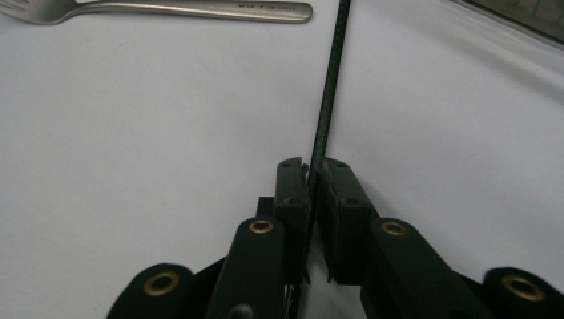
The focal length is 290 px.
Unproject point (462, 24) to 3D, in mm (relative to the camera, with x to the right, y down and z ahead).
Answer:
(88, -66, 141)

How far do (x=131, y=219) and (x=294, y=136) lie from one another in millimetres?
72

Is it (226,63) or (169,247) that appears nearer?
(169,247)

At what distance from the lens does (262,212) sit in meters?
0.082

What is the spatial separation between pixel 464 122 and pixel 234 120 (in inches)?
3.79

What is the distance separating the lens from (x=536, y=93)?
0.122 m

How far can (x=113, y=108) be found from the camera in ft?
0.434

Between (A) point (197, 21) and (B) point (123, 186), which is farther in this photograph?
(A) point (197, 21)

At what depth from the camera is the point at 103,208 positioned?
113mm

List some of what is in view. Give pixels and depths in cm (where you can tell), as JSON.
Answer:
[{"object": "thin black chopstick", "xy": [331, 80], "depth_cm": 13.0}, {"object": "fork", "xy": [166, 8]}]

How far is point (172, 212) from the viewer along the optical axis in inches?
4.38

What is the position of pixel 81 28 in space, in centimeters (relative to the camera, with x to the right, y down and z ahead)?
(-10.8, -7.1, 15.5)

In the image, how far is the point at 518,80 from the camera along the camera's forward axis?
0.126 meters

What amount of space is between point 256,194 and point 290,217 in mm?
42

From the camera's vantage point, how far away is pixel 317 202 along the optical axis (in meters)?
0.091

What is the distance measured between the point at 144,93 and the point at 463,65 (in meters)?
0.147

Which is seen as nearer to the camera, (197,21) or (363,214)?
(363,214)

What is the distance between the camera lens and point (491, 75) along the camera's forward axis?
12.8 cm
